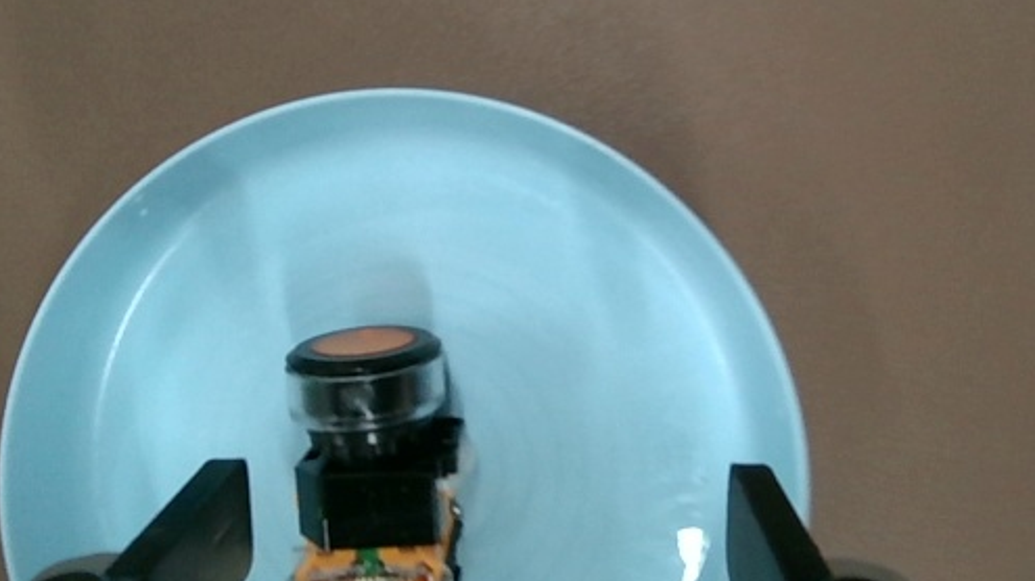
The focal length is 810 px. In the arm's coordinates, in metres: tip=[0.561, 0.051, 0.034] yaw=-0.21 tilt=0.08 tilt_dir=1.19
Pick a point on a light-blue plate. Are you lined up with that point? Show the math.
Light-blue plate: at (619, 368)
Spot straight below the gripper: (496, 448)
Error right in the picture ≈ 0.032 m
Error up in the picture ≈ 0.020 m
Picture right, in the arm's axes = (cos(yaw), sin(yaw)) = (cos(-0.21), sin(-0.21)) = (0.978, -0.208)
Picture up, in the arm's axes = (-sin(yaw), cos(yaw)) = (0.208, 0.978)
Move = error right * picture right + error up * picture up = 0.032 * (0.978, -0.208) + 0.020 * (0.208, 0.978) = (0.035, 0.013) m
Goal = tip + move = (0.561, 0.051) + (0.035, 0.013) = (0.596, 0.064) m
Length of the move = sqrt(0.035^2 + 0.013^2) = 0.037 m
Lined up (within 0.02 m)? 0.037 >= 0.02, so no
